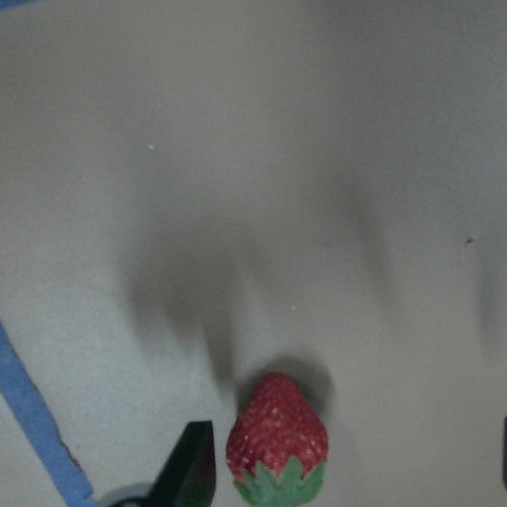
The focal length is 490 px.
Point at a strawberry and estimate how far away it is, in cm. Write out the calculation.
Pixel: (278, 440)
Edge pixels: (228, 439), (326, 439)
Span in pixels = 326 - 228 = 98 px
Actual span ≈ 3.0 cm
Depth = focal length * actual span / span in pixels = 490 * 3.0 / 98 = 15.0 cm
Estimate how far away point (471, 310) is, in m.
0.181
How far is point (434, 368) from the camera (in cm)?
18.4
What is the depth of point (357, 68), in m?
0.148
